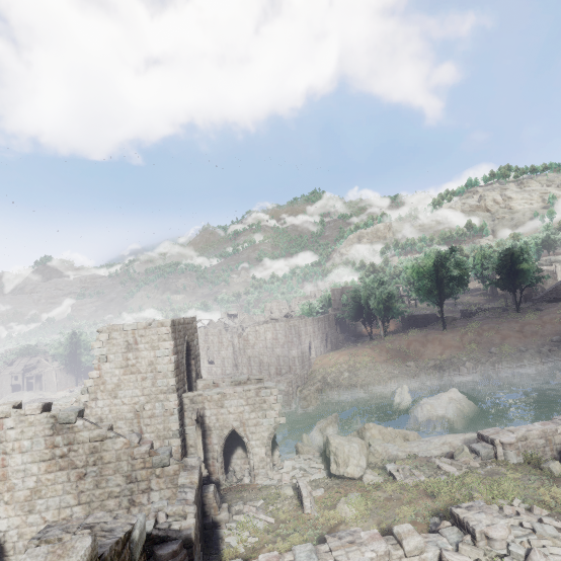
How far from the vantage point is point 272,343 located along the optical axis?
46.8m

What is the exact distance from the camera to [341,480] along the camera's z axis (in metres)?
16.5

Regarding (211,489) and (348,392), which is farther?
(348,392)

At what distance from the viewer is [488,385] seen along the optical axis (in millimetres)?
35608

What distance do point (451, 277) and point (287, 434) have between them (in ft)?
109

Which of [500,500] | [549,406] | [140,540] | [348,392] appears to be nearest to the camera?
[140,540]

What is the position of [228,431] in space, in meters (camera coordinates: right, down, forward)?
(-3.11, 9.10, 19.10)

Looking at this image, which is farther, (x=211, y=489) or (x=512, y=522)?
(x=211, y=489)

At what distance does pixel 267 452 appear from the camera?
19037 millimetres

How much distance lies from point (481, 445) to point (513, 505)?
4986mm

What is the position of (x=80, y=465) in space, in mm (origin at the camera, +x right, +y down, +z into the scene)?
(-8220, 7658, 13126)

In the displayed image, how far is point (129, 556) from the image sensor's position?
5079 millimetres

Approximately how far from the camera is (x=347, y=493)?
49.8ft

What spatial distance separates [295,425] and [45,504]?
25.0 m

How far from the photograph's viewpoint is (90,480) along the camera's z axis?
13118 mm

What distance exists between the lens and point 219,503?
14.2m

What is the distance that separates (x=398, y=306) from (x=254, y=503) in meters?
42.3

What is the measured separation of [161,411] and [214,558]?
784 cm

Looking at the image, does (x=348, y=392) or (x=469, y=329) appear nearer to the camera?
(x=348, y=392)

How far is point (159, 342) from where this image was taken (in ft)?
60.7

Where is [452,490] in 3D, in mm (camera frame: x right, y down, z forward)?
(7291, 9000, 13666)

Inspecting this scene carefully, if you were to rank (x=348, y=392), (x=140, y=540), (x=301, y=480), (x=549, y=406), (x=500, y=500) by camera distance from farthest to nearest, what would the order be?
1. (x=348, y=392)
2. (x=549, y=406)
3. (x=301, y=480)
4. (x=500, y=500)
5. (x=140, y=540)

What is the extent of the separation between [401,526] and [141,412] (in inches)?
553
